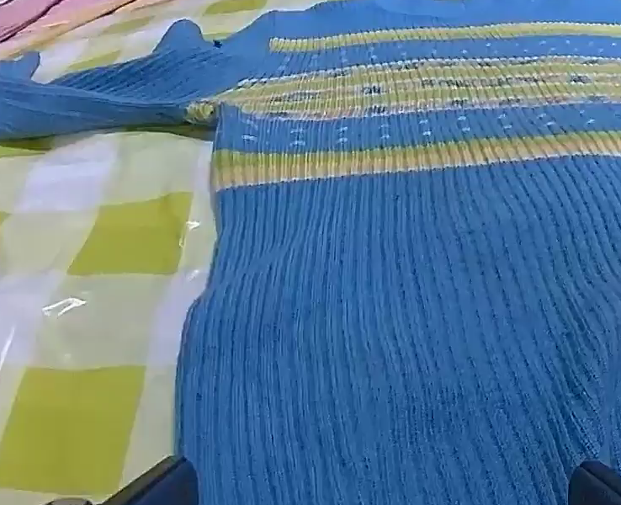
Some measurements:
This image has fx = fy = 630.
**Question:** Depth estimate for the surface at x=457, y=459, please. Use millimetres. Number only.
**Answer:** 178

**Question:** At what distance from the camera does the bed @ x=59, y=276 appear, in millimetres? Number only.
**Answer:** 279

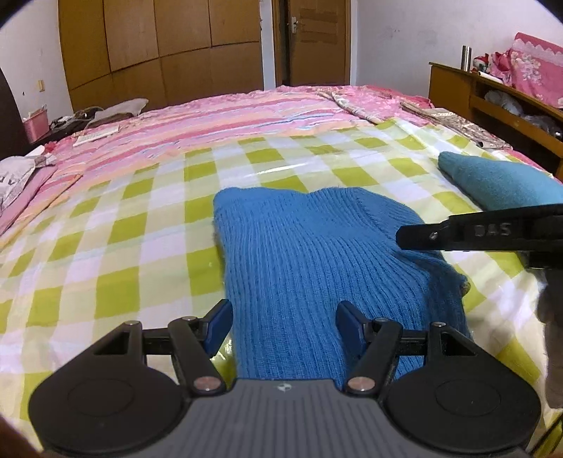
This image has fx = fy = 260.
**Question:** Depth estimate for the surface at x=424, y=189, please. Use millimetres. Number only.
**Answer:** 344

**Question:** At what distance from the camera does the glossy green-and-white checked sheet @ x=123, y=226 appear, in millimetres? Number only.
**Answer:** 309

